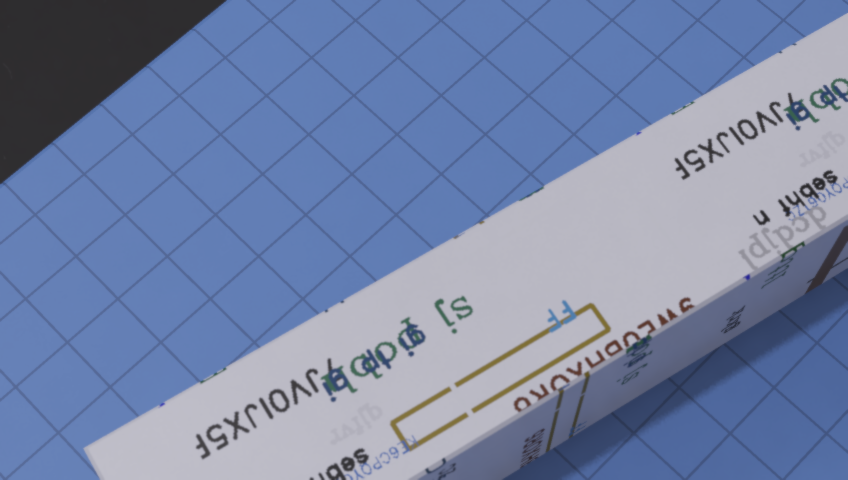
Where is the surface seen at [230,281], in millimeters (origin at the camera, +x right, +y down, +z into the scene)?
(-46, 10, 370)

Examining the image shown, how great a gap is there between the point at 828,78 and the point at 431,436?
118 millimetres

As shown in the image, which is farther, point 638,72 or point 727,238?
point 638,72

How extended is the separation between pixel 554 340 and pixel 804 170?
6.6cm

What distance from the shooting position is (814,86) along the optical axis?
33.9 cm

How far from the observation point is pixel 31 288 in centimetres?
36.9

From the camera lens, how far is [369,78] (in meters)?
0.392

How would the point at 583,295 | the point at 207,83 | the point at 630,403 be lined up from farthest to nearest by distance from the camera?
the point at 207,83 > the point at 630,403 > the point at 583,295

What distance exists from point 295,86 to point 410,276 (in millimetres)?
88

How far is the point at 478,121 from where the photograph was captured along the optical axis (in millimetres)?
387

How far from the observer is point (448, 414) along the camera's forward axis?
310 mm

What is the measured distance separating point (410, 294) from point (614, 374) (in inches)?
1.82

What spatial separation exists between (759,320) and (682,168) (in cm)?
5.2

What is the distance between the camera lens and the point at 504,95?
1.278ft

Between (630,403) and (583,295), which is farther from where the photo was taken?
(630,403)

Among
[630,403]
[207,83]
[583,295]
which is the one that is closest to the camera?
[583,295]

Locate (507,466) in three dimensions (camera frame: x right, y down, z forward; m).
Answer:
(0.018, 0.050, 0.341)

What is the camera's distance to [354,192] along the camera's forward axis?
0.379 m

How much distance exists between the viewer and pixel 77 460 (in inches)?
13.88

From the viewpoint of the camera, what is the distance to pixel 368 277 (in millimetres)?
370

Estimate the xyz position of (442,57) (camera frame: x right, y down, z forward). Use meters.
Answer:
(0.005, -0.046, 0.394)

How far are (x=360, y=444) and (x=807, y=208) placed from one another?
10.6 centimetres
